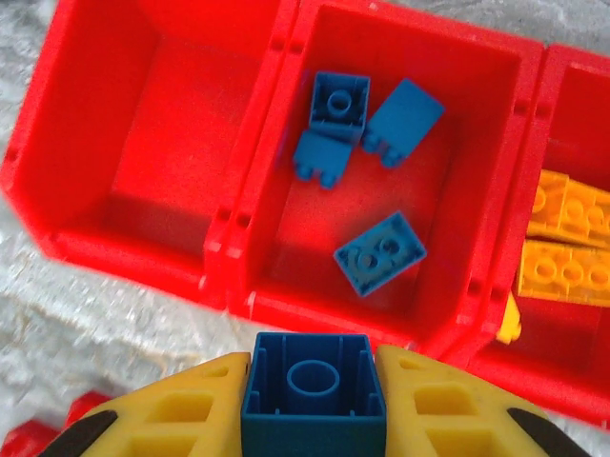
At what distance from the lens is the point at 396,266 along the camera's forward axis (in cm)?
22.7

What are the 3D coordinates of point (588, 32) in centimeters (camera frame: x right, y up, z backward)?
(19.5, 13.6, -25.5)

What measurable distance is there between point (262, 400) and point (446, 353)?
0.449 ft

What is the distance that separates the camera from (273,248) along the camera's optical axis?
24.9 cm

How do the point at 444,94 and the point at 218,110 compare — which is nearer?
the point at 444,94

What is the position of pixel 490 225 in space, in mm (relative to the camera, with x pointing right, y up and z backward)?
(86, 2, -172)

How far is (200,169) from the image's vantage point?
0.846ft

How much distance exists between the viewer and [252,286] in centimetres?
21.1

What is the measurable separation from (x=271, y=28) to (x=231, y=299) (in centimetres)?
15.7

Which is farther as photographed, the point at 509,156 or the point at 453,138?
the point at 453,138

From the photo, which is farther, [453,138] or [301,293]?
[453,138]

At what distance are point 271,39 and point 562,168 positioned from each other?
0.206m

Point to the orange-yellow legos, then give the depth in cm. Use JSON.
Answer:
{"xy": [573, 270], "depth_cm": 22.2}

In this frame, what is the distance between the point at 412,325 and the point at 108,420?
18.6 centimetres

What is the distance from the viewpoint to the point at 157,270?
0.703ft

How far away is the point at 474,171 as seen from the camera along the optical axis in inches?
7.98

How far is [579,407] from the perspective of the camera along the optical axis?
0.203 metres

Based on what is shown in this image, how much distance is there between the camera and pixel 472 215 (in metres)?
0.188
